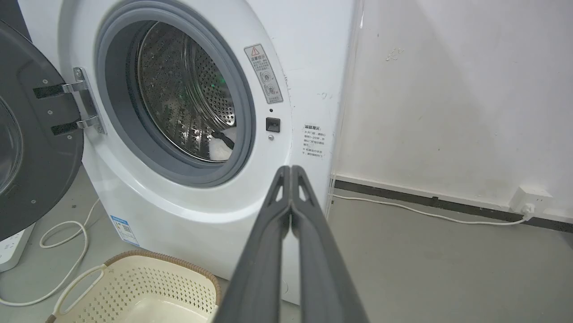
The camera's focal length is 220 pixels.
The distance from the camera to pixel x=89, y=20 is 0.360 m.
Straight-line distance, pixel x=434, y=122 to pixel x=342, y=233: 0.489 m.
Pixel x=385, y=201 appears at a camera distance of 0.885 m.
